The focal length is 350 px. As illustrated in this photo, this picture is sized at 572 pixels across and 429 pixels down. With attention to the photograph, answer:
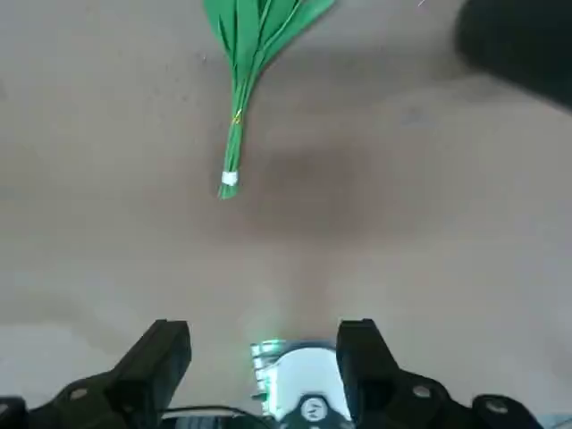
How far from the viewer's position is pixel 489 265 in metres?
0.524

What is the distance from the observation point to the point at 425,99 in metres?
0.392

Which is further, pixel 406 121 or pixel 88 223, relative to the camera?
pixel 88 223

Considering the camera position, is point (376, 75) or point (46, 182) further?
point (46, 182)

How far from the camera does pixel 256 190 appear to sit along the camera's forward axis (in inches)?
18.02

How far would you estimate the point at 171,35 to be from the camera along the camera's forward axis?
360 millimetres

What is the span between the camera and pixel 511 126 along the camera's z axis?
40.7 cm

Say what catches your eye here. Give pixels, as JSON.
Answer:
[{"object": "vase", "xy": [517, 44]}]

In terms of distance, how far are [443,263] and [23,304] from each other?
69.0 cm

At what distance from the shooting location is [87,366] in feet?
2.154

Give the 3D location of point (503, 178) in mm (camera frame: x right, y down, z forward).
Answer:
(278, -52, 444)

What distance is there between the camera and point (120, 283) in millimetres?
550

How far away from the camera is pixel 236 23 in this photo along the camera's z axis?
13.72 inches

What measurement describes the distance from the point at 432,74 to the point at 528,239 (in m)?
0.292

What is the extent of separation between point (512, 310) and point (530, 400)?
29.3cm

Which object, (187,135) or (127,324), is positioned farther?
(127,324)

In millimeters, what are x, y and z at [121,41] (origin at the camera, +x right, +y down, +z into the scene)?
(-178, -188, 365)

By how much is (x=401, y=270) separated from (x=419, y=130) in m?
0.216
